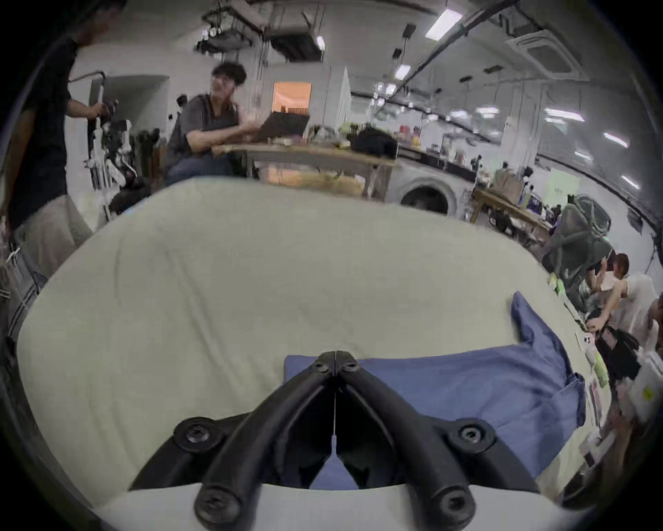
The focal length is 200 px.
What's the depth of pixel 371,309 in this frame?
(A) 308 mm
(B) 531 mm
A
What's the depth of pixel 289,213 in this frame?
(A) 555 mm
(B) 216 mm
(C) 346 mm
A
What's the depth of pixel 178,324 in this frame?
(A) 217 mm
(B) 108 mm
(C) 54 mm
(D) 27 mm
A
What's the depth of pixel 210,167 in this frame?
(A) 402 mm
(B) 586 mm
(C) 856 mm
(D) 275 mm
C
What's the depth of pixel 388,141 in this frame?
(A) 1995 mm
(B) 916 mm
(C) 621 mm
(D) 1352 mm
B
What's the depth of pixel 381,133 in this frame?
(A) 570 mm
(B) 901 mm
B
